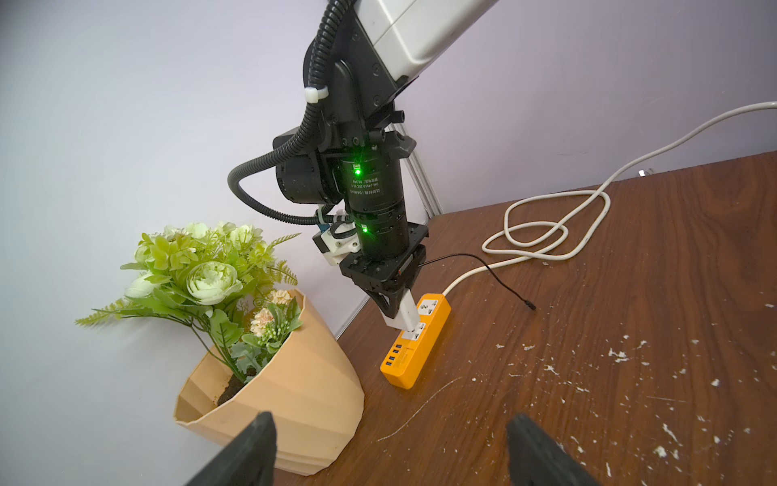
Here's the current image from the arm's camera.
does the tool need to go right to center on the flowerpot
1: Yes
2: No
2
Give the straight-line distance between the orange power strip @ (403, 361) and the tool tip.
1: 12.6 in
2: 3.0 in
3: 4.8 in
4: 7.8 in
1
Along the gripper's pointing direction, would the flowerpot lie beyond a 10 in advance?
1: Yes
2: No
2
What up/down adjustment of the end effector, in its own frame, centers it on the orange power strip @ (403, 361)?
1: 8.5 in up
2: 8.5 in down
2
